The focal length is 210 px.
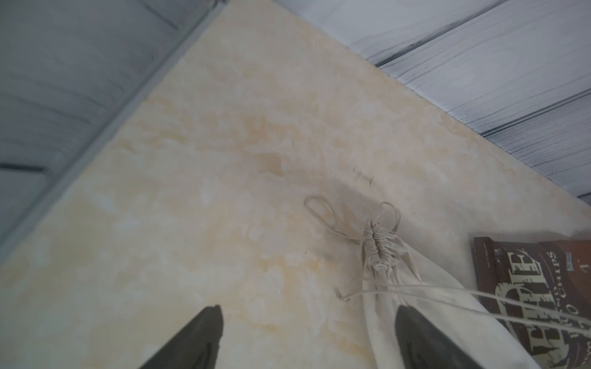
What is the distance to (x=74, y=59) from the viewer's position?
20.0 centimetres

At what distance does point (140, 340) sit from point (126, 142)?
17.1 cm

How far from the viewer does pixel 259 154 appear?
24.0 cm

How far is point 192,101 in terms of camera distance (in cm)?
23.5

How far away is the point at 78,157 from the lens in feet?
0.662

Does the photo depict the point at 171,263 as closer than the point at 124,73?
Yes

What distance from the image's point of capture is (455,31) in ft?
0.908

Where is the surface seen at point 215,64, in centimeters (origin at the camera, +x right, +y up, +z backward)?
(-10.8, 15.1, -25.5)

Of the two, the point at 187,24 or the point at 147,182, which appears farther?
the point at 187,24

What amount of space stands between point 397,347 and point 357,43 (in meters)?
0.365

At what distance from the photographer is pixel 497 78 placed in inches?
11.83

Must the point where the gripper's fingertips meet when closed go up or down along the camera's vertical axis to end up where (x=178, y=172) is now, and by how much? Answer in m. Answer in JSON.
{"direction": "up", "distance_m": 0.072}

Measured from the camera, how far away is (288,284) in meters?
0.213

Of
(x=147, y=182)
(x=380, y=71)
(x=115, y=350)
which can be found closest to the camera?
(x=115, y=350)

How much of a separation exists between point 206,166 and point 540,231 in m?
0.510

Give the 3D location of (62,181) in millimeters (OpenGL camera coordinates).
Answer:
(-223, 13, -191)

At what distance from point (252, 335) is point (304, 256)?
0.275 feet

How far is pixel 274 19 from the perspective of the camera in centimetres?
29.8

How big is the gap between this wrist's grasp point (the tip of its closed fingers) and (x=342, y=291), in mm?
147

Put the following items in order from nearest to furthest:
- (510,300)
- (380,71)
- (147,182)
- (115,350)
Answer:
1. (115,350)
2. (147,182)
3. (510,300)
4. (380,71)

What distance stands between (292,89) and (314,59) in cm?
6.3

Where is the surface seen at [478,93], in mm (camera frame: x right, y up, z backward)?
(272, 148, -319)

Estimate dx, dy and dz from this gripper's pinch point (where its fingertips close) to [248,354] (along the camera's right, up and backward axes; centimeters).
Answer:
(-5.0, -8.7, -9.4)

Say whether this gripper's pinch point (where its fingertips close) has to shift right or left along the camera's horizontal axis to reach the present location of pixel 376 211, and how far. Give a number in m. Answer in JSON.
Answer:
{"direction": "right", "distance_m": 0.094}

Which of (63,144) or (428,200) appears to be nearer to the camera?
(63,144)

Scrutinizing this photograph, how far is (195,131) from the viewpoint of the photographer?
227mm

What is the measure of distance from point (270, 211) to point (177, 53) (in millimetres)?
214
